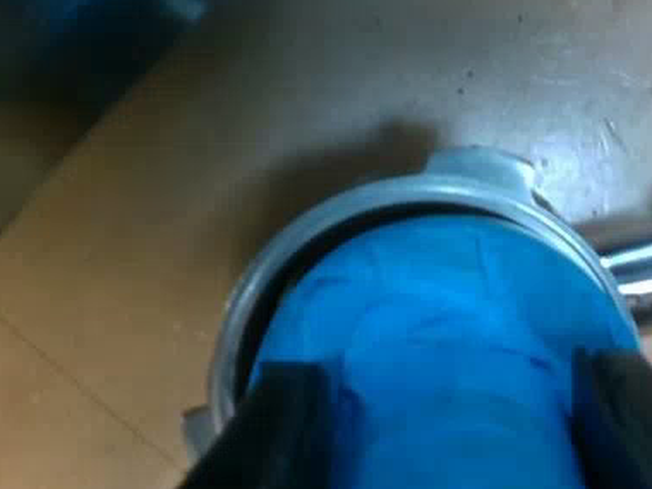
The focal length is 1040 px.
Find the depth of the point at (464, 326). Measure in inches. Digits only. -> 4.6
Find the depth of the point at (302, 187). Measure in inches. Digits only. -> 7.0
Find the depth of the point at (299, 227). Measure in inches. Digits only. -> 5.5
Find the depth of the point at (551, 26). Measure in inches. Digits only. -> 6.9
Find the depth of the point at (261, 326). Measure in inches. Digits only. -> 5.4
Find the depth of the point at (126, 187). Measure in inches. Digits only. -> 7.0
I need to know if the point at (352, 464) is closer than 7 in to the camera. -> Yes
